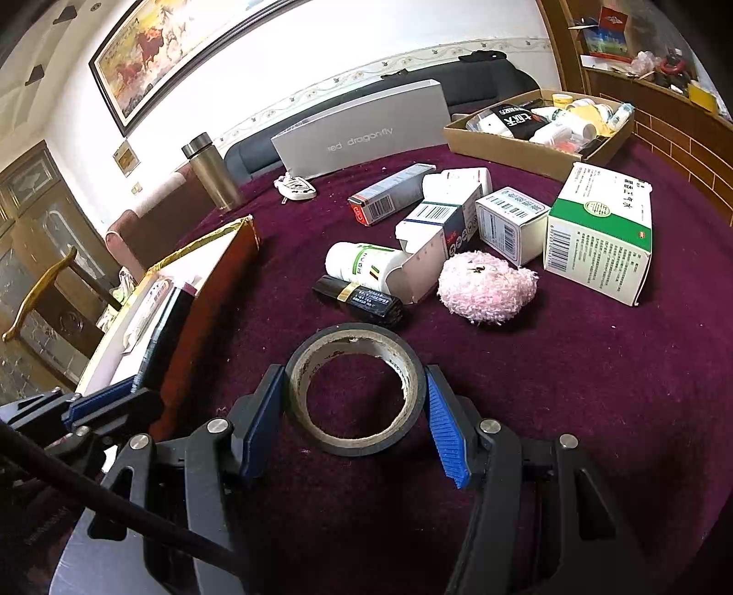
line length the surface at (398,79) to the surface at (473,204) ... 1407 millimeters.
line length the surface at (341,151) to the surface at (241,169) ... 1353 millimeters.
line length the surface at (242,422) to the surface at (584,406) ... 145 millimeters.
